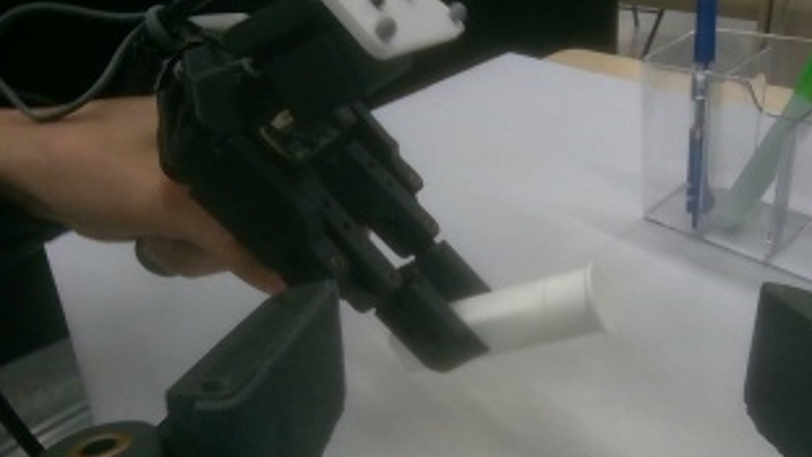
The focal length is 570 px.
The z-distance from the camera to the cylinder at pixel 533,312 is 8.1 inches.
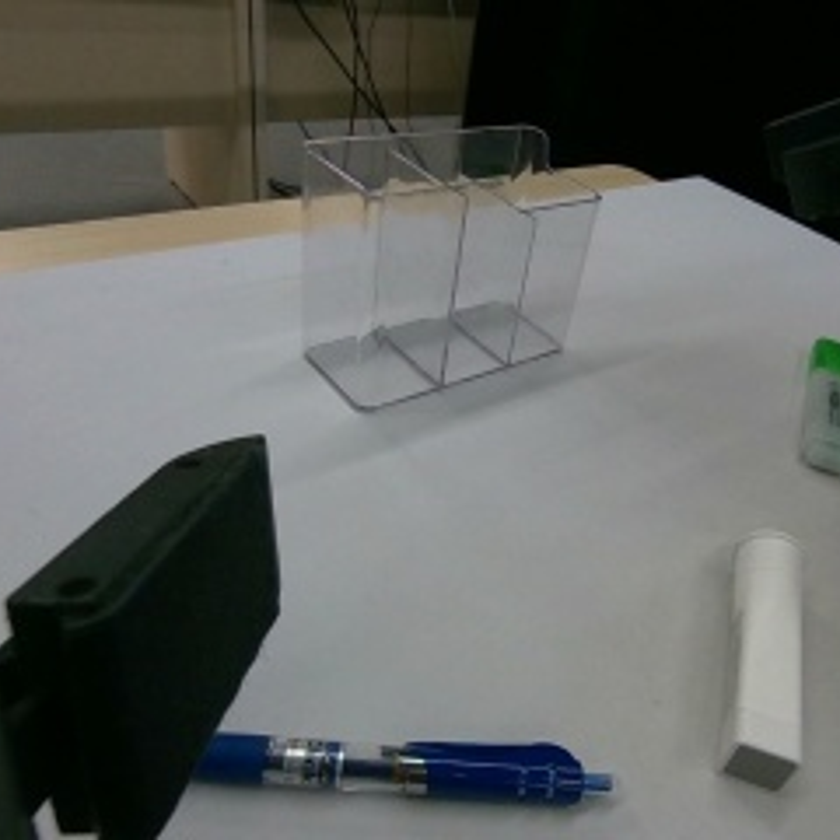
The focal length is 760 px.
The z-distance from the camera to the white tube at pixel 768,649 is 9.4 inches.
